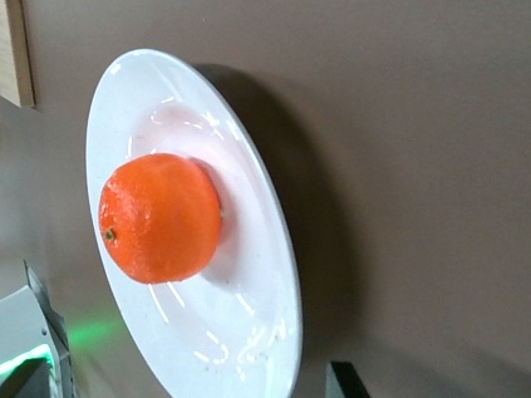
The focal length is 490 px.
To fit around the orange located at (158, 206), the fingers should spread 63 mm.
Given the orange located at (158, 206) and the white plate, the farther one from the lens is the white plate.
